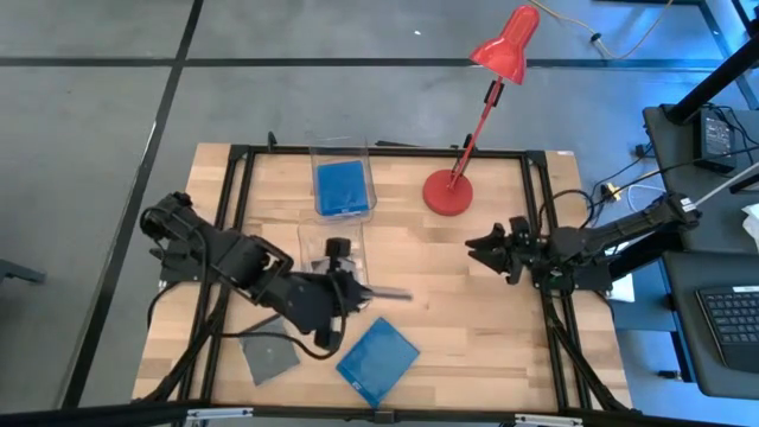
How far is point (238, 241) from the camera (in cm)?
53.0
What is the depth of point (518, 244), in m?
0.81
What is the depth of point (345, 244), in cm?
62.0
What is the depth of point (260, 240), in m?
0.54
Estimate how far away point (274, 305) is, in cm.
51.2
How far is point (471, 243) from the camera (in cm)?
86.9
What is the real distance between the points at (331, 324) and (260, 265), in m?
0.17
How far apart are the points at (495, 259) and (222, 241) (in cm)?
55.4
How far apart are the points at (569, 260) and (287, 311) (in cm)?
65.0
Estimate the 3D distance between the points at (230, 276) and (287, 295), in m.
0.09
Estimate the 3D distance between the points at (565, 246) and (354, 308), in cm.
45.1
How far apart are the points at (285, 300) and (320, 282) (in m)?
0.10
